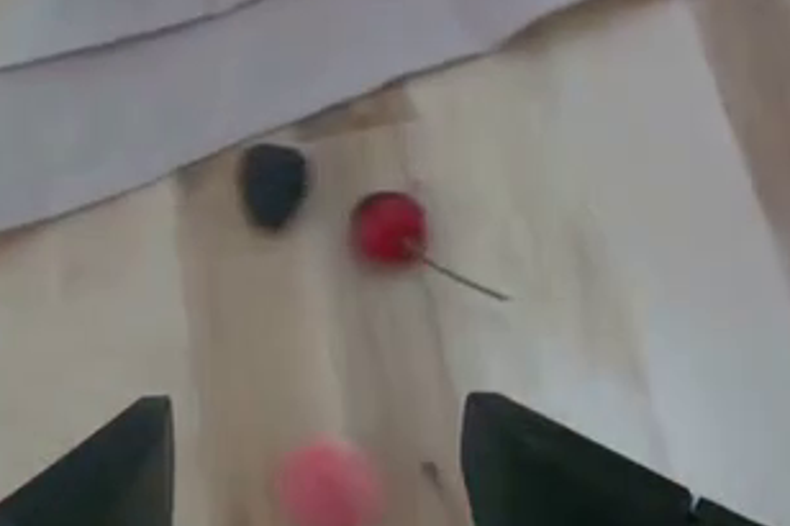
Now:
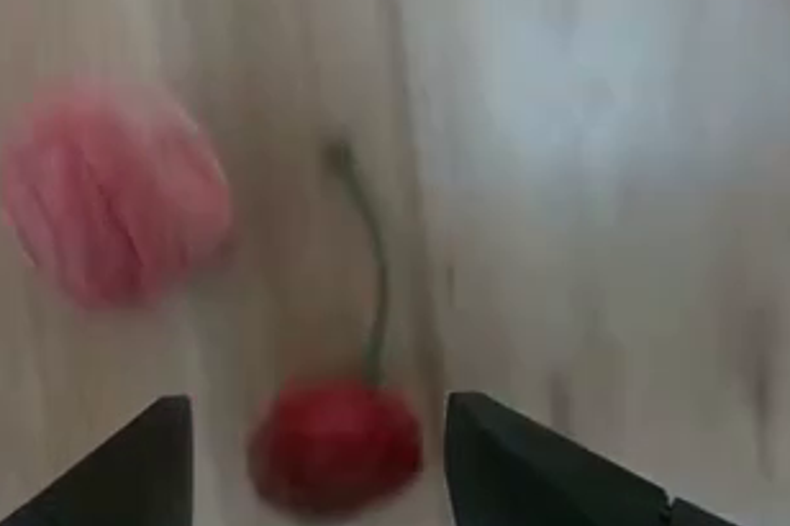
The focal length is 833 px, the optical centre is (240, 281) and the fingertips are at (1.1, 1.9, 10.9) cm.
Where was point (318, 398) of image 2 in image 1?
out of view
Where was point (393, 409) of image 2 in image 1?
out of view
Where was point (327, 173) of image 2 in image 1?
[423, 474]
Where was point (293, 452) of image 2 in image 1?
out of view
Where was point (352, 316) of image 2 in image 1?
out of view
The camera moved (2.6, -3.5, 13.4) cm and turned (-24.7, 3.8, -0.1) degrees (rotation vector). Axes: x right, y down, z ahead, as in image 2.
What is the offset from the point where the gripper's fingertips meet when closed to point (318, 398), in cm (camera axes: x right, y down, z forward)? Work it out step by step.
Match in image 1: out of view, so can't triangulate
Depth by eye ≈ 11.3 cm
Right of the camera = (x − centre x) × depth / focal length = (318 − 240) × 11.3 / 833 = 1.1 cm
Down from the camera = (y − centre y) × depth / focal length = (398 − 281) × 11.3 / 833 = 1.6 cm
From the fingertips = (right, down, depth) − fingertips = (1.1, 1.6, 11.3) − (1.1, 1.9, 10.9) = (0.0, -0.3, 0.4) cm
Is that point where the fingertips would close? yes
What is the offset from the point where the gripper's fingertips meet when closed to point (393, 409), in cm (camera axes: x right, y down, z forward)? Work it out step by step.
Match in image 1: out of view, so can't triangulate
Depth by eye ≈ 11.4 cm
Right of the camera = (x − centre x) × depth / focal length = (393 − 240) × 11.4 / 833 = 2.1 cm
Down from the camera = (y − centre y) × depth / focal length = (409 − 281) × 11.4 / 833 = 1.8 cm
From the fingertips = (right, down, depth) − fingertips = (2.1, 1.8, 11.4) − (1.1, 1.9, 10.9) = (1.0, -0.1, 0.5) cm
Is that point where the fingertips would close? yes
